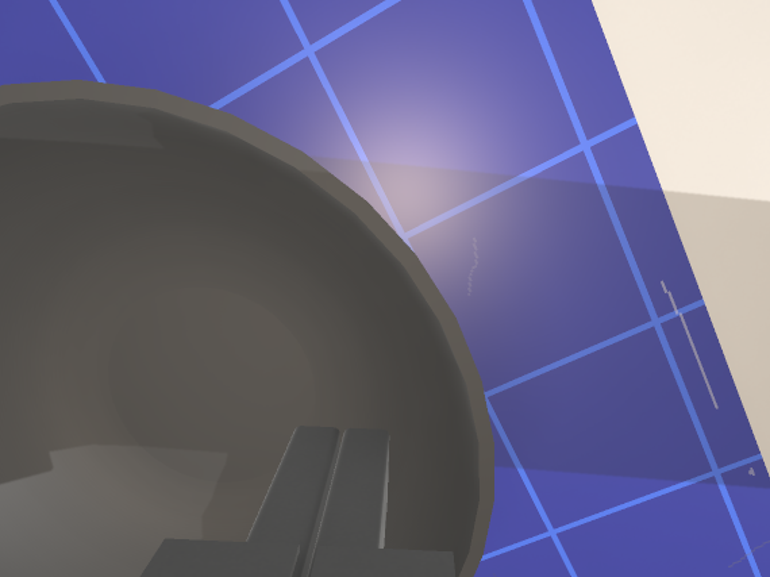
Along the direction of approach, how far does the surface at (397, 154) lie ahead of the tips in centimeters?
3.8cm

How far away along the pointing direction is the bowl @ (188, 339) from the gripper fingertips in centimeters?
3.7cm

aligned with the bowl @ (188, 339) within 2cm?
No

